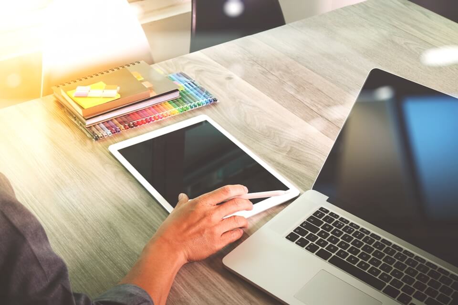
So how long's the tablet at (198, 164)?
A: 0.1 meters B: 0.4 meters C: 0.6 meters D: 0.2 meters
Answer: B: 0.4 meters
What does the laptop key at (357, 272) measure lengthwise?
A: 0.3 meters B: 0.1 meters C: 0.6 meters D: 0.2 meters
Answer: B: 0.1 meters
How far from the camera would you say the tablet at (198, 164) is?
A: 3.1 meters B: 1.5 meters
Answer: B: 1.5 meters
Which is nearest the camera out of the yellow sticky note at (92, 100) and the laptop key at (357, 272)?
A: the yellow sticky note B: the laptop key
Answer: B: the laptop key
